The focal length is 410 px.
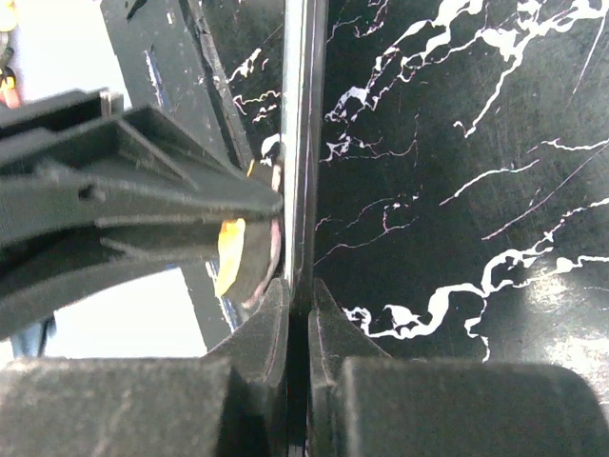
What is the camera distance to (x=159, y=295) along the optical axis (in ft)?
1.517

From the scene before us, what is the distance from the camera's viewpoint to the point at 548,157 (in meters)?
0.194

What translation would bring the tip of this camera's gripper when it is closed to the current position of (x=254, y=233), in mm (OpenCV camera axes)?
(-18, -19, 12)

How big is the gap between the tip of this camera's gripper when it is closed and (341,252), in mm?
137

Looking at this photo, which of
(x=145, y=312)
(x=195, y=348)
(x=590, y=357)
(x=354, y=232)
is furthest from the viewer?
(x=145, y=312)

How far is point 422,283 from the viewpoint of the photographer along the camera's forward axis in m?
0.246

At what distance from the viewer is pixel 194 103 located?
1.225 ft

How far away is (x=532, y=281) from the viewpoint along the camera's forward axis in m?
0.206

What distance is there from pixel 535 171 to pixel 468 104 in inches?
1.91

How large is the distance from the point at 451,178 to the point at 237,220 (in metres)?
0.122

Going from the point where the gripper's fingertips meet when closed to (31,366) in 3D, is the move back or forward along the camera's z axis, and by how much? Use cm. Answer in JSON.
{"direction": "back", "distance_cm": 11.5}

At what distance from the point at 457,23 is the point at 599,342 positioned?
171 millimetres

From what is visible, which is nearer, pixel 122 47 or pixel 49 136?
pixel 49 136

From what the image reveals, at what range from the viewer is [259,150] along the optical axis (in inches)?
12.80

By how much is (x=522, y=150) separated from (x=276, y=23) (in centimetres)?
19.1

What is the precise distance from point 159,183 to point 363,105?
142mm

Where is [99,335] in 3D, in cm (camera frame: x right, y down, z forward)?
(-30.2, 15.7, 60.3)

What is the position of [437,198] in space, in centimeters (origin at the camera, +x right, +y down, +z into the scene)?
(7.5, -1.7, 23.3)

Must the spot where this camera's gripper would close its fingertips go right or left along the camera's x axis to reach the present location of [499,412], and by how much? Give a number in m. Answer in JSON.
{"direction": "right", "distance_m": 0.017}

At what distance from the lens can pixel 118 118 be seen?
174 mm

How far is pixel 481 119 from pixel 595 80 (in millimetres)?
50

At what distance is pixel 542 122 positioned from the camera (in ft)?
0.635

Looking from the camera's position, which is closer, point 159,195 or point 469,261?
point 159,195

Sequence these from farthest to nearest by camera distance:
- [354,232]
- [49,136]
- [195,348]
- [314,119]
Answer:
[195,348] > [354,232] > [49,136] > [314,119]

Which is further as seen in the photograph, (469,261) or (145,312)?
(145,312)

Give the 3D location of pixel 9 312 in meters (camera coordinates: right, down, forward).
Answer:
(-0.109, 0.031, 0.150)

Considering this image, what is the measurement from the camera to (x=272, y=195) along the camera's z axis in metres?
0.186
